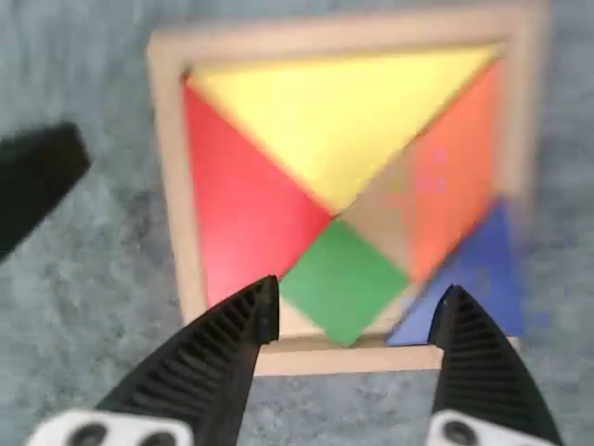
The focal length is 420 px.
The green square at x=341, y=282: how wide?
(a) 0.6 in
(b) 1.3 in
b
